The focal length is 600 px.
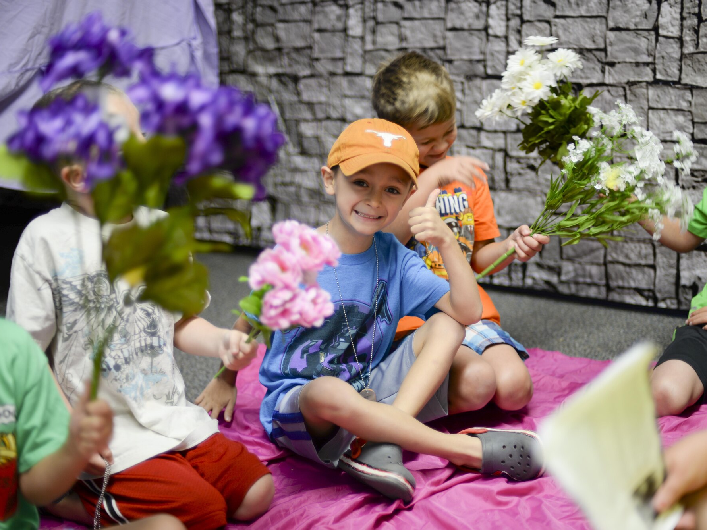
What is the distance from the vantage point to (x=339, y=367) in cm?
130

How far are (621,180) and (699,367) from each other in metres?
0.54

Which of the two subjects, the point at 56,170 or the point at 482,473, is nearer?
the point at 56,170

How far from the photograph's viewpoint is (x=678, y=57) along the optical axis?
217cm

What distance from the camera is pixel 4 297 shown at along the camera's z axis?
92.8 inches

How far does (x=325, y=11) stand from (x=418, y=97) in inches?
56.4

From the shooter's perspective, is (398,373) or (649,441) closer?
(649,441)

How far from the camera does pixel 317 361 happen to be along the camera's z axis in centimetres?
129

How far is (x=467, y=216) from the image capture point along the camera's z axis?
1.70m

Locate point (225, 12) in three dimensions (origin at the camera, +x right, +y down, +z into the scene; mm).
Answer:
(-635, -1260, 2983)

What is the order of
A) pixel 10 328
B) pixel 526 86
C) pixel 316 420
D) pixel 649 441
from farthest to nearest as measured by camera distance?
pixel 526 86
pixel 316 420
pixel 10 328
pixel 649 441

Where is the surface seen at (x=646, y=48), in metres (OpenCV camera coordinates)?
(1.10, -0.81, 2.21)

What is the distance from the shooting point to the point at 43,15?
1.92 metres

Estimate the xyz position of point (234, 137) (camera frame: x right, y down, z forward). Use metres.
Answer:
(-0.12, -0.13, 0.62)

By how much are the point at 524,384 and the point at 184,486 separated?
2.69 ft

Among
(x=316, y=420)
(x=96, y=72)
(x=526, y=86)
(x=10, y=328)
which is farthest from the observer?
(x=526, y=86)

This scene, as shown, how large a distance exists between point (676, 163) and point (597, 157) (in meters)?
0.18

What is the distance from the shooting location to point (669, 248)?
227 cm

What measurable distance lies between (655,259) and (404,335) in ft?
4.41

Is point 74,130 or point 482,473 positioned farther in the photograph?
point 482,473

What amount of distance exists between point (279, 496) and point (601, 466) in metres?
0.85

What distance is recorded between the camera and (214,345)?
3.81 feet

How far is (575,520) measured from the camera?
1086mm
